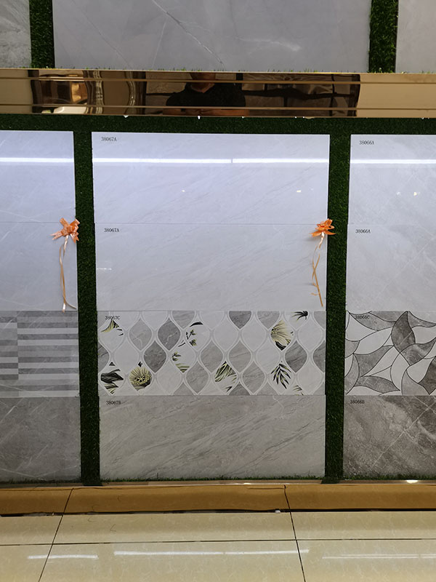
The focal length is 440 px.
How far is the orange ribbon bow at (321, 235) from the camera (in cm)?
148.3
